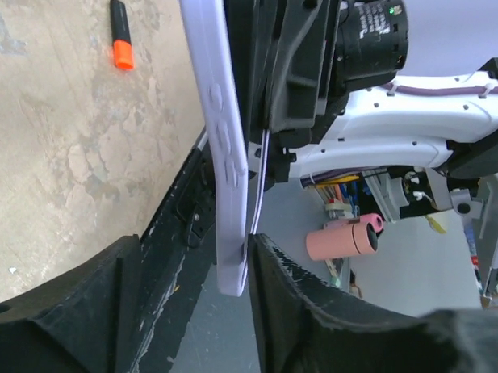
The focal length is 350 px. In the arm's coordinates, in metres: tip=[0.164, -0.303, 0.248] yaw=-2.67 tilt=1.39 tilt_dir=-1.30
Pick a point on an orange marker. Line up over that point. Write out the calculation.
Orange marker: pixel (123, 56)
Where the gripper would land: (195, 241)
Error right in the image ≈ 0.070 m (as if seen from straight overhead; perspective puts the point's pixel left of the landing spot)
Error up in the image ≈ 0.316 m
Image right, in the arm's axes = (cos(yaw), sin(yaw)) = (cos(-2.67), sin(-2.67)) = (-0.891, -0.454)
Image up, in the arm's axes = (-sin(yaw), cos(yaw)) = (0.454, -0.891)
Move = error right · image right + error up · image up = 0.070 · (-0.891, -0.454) + 0.316 · (0.454, -0.891) = (0.081, -0.313) m
New position = tip + move = (0.164, -0.303) + (0.081, -0.313) = (0.245, -0.616) m
Length of the move = √(0.081² + (-0.313)²) = 0.323 m
Lined up to begin with (within 0.02 m)? 0.323 ≥ 0.02, so no
